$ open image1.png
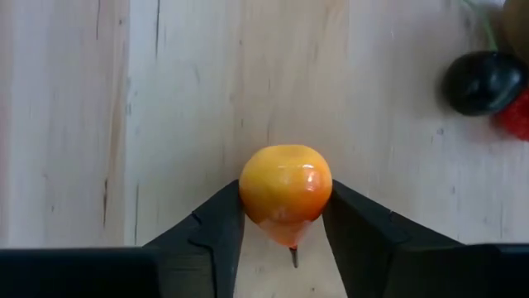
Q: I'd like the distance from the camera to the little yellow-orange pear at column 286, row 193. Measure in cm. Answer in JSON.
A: {"answer_cm": 8.3}
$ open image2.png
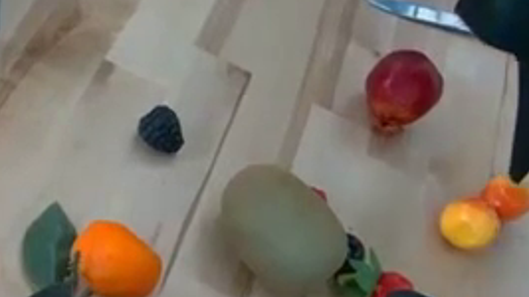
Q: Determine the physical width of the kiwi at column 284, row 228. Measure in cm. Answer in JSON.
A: {"answer_cm": 7.3}
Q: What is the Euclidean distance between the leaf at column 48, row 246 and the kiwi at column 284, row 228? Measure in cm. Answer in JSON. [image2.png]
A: {"answer_cm": 11.7}
